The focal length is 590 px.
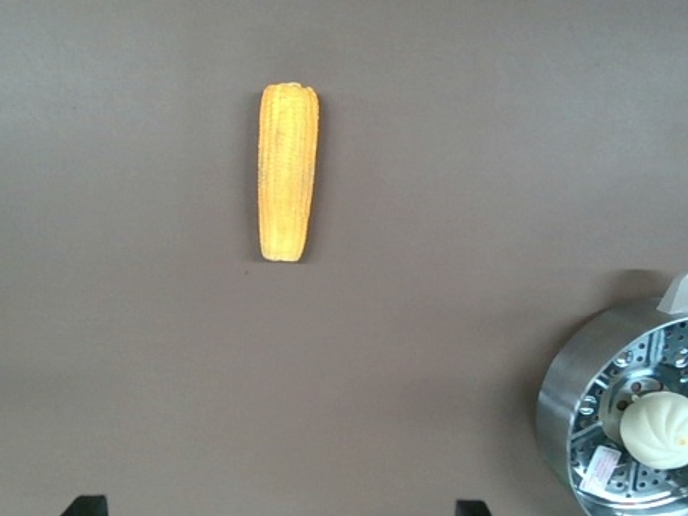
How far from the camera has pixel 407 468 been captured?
609mm

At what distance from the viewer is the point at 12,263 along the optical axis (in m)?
0.550

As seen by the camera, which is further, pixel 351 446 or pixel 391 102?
pixel 351 446

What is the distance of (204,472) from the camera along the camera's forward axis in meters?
0.595

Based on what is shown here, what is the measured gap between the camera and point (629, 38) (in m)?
0.556

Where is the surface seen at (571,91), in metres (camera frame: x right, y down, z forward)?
(0.210, -0.153, 0.560)

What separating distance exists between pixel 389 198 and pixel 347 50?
0.451 ft

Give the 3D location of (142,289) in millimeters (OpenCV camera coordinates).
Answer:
(-195, 30, 561)

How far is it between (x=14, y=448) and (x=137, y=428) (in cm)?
12.9

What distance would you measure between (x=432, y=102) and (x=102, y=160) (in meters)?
0.308

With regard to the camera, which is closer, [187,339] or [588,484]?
[187,339]

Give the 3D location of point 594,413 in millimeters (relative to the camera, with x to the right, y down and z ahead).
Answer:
(261, 162, 607)

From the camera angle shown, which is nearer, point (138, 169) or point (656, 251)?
point (138, 169)

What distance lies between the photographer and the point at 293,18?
53.3 centimetres

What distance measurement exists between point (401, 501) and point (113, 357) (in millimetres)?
337

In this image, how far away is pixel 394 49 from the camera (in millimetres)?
543

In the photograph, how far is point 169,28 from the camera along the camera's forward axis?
527 millimetres

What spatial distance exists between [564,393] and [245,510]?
13.66 inches

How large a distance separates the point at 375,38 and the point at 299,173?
0.143 meters

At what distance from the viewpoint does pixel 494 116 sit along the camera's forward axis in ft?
1.832

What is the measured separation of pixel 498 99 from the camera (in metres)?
0.556

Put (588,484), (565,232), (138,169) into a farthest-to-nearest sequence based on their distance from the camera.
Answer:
1. (588,484)
2. (565,232)
3. (138,169)

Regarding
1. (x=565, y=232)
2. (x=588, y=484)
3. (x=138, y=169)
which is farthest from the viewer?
(x=588, y=484)
